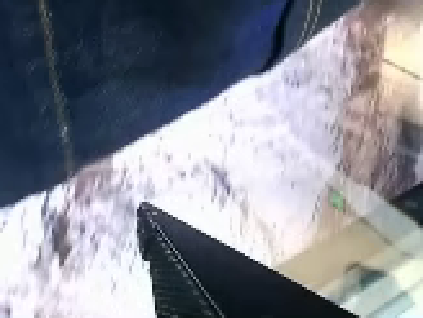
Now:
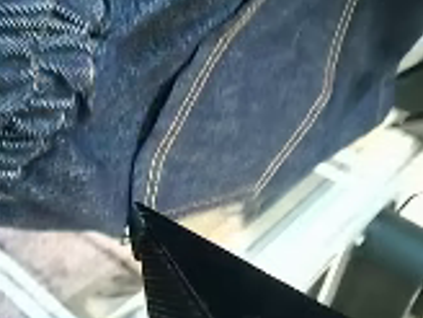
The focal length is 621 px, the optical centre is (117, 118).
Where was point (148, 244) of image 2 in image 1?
on the gripper
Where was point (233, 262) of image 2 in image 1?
on the gripper
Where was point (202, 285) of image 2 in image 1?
on the gripper
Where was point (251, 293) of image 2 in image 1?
on the gripper
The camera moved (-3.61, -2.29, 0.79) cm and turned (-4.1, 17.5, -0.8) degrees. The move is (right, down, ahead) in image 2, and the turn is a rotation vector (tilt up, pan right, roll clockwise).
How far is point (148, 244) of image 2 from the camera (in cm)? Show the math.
In image 1: it moves with the camera, so can't triangulate
Estimated depth ≈ 14.8 cm
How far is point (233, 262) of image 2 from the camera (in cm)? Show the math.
In image 1: it moves with the camera, so can't triangulate
Estimated depth ≈ 12.6 cm
